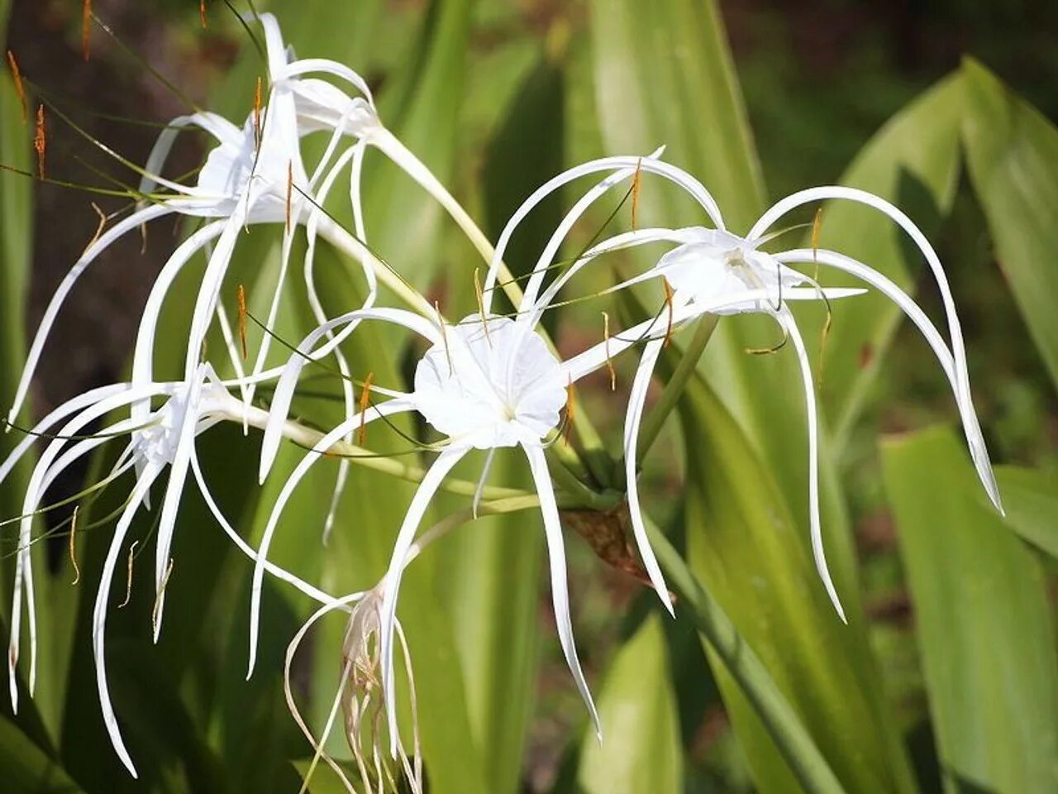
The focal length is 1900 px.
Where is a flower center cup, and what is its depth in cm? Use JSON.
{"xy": [491, 385], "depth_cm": 62.3}
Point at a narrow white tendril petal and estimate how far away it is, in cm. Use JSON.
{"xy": [932, 265], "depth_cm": 61.7}
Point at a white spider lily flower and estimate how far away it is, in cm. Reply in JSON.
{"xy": [472, 415], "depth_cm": 61.8}
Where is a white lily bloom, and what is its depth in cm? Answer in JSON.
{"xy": [733, 275], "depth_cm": 61.9}
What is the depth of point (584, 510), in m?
0.69
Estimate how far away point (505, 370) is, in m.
0.62
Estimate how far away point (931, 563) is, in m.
0.97
